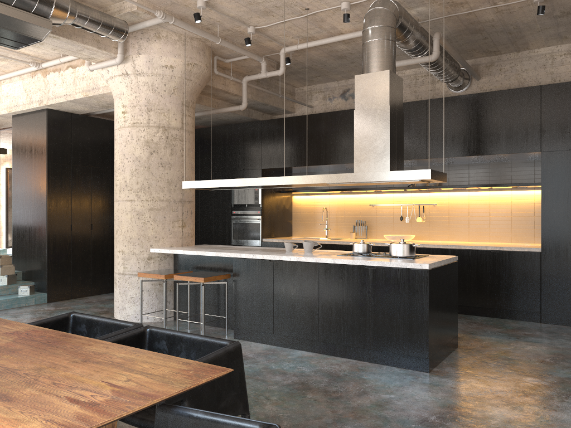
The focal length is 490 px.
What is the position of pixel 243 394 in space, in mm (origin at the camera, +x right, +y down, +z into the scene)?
(-214, 921, 2516)

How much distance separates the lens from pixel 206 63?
21.7 feet

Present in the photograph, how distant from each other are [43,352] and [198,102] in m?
6.23

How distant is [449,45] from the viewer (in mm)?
6133

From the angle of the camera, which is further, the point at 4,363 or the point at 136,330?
the point at 136,330

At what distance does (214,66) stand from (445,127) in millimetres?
3346

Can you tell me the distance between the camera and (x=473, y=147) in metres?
6.71

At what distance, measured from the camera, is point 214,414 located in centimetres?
164

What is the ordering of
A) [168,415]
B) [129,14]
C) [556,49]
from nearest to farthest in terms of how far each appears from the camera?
1. [168,415]
2. [129,14]
3. [556,49]

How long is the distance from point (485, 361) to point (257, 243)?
4.78 meters

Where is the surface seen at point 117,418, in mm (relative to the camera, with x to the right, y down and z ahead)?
(-517, 632, 1524)

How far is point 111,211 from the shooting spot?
8.64 m

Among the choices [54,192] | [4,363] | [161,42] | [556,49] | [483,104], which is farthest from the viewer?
[54,192]

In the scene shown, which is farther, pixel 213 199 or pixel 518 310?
pixel 213 199

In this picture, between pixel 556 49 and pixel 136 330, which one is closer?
pixel 136 330

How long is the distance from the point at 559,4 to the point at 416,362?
442 cm

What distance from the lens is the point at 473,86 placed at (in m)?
7.70

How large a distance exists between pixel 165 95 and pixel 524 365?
5086 mm

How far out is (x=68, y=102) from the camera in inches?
285

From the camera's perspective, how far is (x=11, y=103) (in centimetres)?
795

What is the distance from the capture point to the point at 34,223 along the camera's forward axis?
7831 mm

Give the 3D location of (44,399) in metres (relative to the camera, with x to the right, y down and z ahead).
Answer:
(-0.81, 0.63, 1.67)

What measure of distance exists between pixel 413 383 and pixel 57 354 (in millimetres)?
2867
